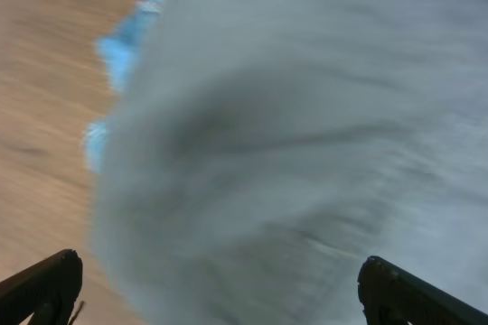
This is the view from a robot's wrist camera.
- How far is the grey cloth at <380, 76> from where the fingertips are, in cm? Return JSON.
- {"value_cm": 18.0}
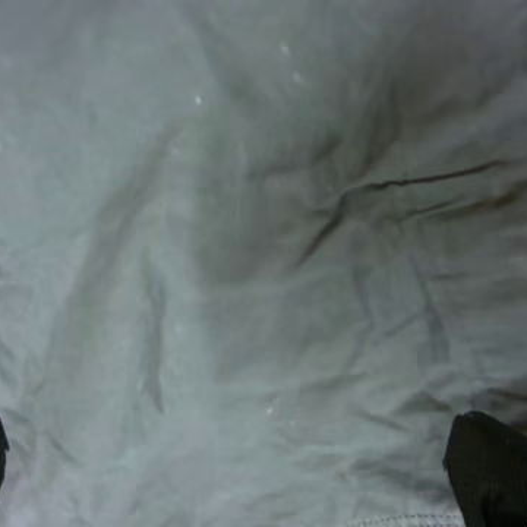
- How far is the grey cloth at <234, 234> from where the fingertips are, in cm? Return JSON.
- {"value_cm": 11.9}
